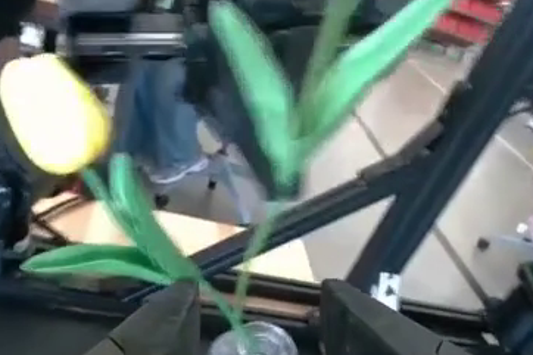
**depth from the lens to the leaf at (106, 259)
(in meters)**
0.220 meters

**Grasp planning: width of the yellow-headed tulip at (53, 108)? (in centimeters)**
3.5 centimeters

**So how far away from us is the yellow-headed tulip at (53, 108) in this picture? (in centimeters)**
19.2 centimeters

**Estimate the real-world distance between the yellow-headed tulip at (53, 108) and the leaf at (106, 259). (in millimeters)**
71 millimeters

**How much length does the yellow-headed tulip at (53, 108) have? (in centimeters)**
5.0 centimeters

